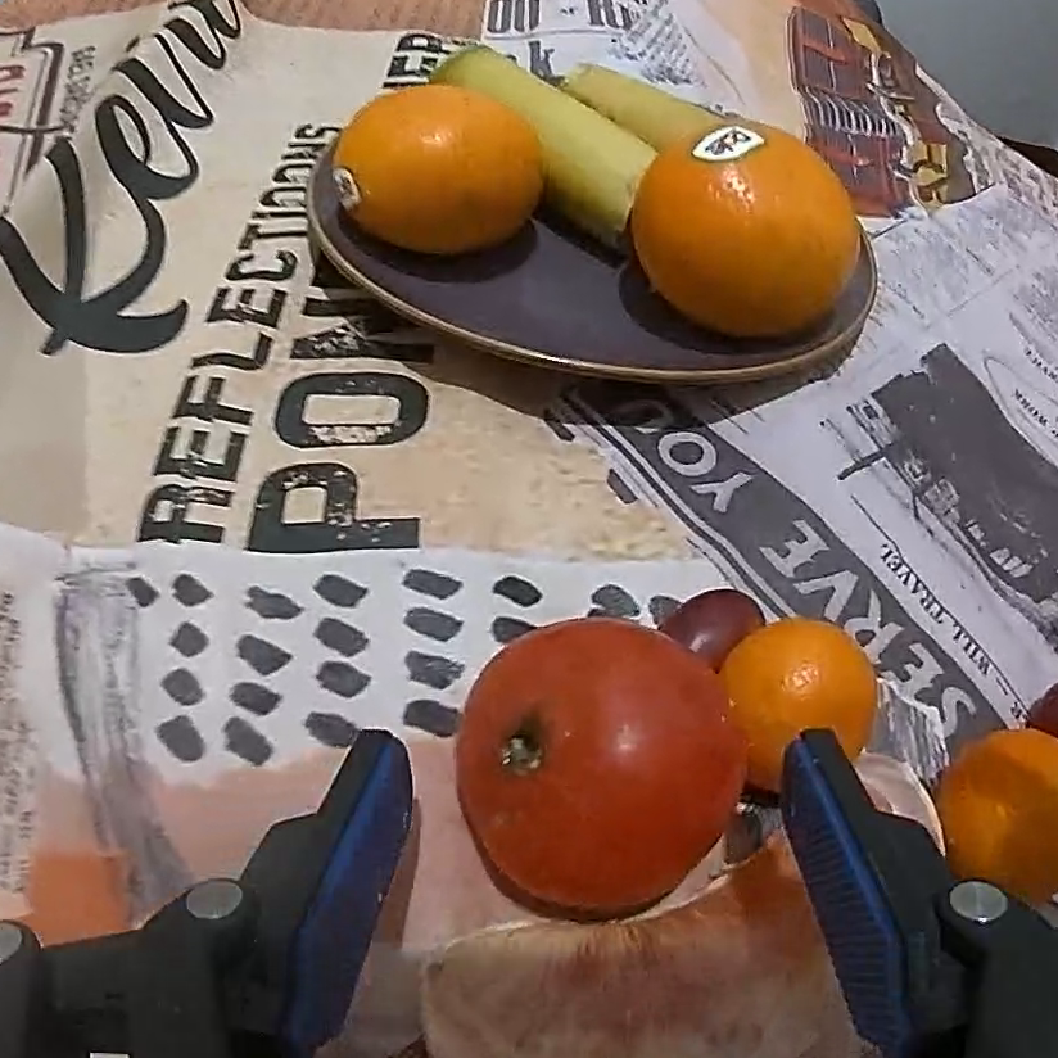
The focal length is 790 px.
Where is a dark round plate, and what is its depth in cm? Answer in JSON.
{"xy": [545, 299], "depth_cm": 22.7}
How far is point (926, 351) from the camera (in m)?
0.251
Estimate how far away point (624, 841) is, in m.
0.110
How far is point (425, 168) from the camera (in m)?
0.197
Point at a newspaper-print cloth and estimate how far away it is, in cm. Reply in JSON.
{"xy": [31, 520], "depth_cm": 15.5}
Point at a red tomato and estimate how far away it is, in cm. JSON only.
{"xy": [601, 758], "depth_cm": 11.0}
